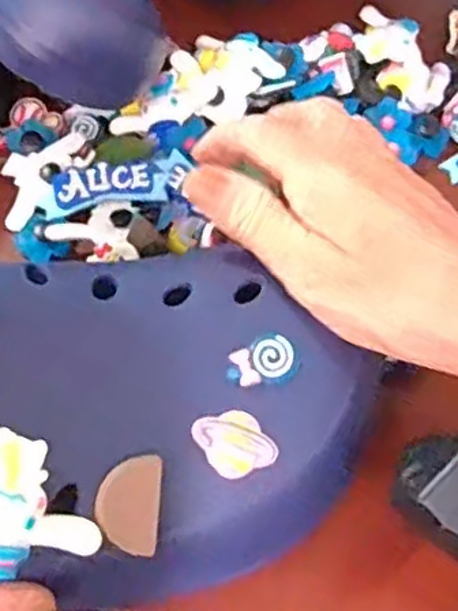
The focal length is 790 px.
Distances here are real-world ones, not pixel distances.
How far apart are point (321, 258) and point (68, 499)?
111 mm

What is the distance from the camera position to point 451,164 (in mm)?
407

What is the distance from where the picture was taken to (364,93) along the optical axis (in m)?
0.412

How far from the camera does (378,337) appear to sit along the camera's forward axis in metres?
0.258

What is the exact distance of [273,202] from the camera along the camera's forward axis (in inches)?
10.78

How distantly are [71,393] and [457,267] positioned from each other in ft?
0.418

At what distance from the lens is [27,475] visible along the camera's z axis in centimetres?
23.5

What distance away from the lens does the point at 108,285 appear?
0.912ft

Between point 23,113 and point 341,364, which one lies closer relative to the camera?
point 341,364

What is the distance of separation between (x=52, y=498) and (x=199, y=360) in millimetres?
66

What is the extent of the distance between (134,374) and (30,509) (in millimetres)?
55

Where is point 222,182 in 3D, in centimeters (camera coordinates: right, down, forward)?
(-0.2, -4.3, 27.7)

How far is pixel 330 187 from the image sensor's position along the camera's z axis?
26.6 centimetres

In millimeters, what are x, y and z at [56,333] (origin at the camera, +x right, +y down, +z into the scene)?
(-56, 9, 259)

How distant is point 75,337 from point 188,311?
42mm

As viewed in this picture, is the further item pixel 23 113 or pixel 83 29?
pixel 23 113

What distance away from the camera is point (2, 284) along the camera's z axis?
258mm

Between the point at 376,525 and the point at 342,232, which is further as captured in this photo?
the point at 376,525

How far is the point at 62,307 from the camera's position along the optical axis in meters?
0.266

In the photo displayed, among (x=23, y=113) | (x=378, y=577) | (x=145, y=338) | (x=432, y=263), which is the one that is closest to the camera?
(x=432, y=263)

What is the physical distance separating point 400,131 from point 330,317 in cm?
18.4

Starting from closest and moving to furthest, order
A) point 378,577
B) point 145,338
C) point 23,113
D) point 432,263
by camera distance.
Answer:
point 432,263 → point 145,338 → point 378,577 → point 23,113

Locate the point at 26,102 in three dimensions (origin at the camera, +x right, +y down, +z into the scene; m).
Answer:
(-0.103, -0.103, 0.404)
